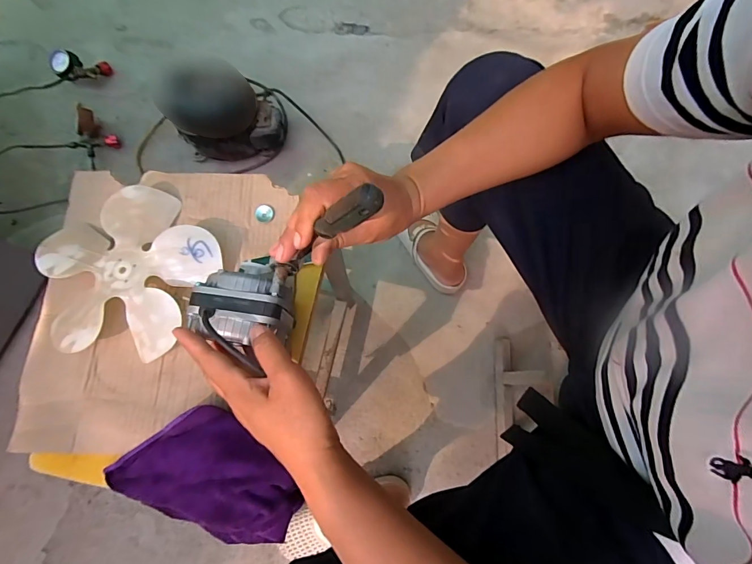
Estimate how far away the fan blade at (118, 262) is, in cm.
41.1
